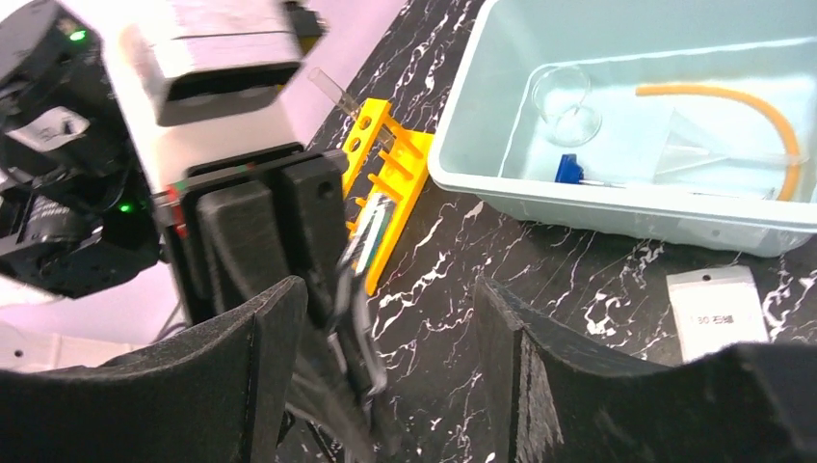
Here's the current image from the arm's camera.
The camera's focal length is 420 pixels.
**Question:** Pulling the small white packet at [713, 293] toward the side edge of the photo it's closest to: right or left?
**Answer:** right

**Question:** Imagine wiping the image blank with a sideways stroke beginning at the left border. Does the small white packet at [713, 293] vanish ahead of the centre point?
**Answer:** no

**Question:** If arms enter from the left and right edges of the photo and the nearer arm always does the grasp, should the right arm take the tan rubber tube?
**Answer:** yes

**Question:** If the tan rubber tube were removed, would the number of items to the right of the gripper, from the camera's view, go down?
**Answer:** yes

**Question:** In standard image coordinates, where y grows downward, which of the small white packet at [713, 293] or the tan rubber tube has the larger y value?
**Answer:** the small white packet

